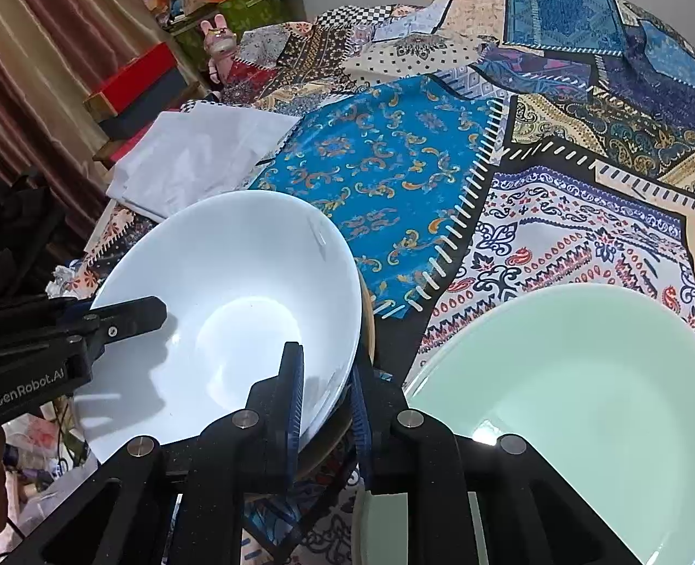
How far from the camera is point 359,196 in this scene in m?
0.246

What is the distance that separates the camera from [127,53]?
1.049 meters

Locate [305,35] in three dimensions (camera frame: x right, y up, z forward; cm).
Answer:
(-10.2, 68.9, 76.1)

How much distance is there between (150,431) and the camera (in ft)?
0.452

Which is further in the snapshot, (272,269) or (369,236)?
(369,236)

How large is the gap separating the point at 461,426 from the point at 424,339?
5.6cm

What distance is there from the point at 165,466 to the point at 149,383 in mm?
110

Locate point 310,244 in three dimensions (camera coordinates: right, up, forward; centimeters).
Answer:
(-1.6, 1.6, 14.6)

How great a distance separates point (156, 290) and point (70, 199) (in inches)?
61.13

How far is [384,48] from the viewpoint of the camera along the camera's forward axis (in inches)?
17.86

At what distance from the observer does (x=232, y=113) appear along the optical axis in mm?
566

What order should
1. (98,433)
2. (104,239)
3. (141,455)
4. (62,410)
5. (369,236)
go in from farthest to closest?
(104,239) > (62,410) > (369,236) > (98,433) > (141,455)

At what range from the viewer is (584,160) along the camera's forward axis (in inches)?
7.83

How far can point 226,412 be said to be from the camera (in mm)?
149

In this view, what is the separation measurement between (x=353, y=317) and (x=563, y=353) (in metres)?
0.103

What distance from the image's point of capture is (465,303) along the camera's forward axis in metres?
0.176

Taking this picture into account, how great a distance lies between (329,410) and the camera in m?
0.097

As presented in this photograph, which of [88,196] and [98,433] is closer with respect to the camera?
[98,433]

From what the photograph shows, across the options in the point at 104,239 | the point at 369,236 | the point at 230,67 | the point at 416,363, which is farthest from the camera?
the point at 230,67

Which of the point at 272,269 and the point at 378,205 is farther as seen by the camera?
the point at 378,205

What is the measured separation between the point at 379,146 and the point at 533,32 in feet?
1.713

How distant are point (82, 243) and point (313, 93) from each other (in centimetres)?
137.7

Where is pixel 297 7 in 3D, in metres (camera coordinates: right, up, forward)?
(-0.212, 1.362, 1.262)
